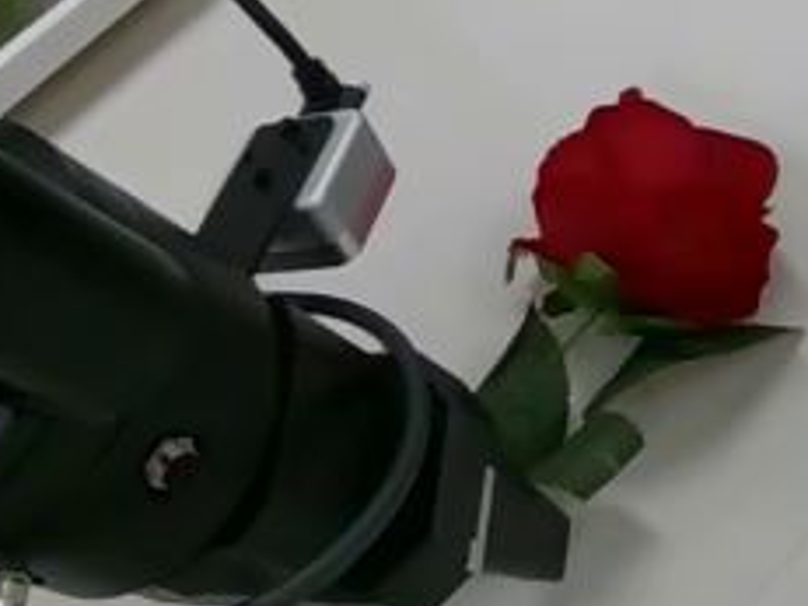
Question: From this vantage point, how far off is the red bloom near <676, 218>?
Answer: 40.6 centimetres

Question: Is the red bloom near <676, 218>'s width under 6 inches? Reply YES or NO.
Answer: YES

